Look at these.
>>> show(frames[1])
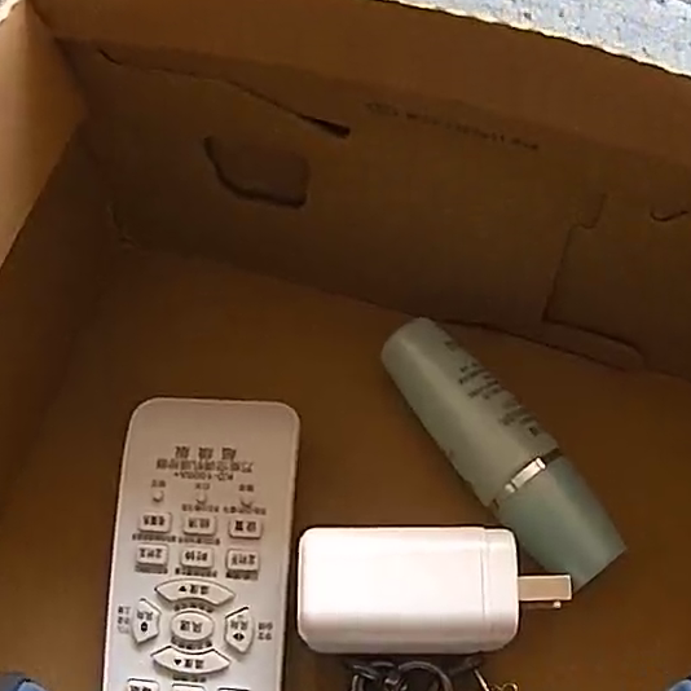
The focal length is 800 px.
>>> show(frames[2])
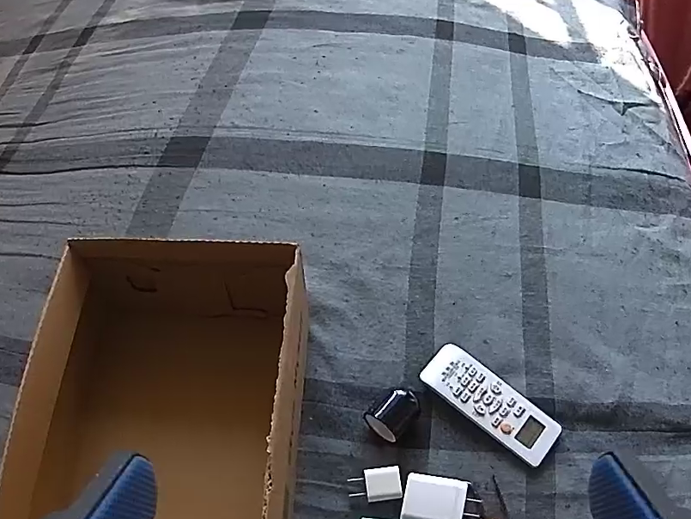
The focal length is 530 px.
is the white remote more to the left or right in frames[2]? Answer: Right.
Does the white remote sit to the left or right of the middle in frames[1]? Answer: Left.
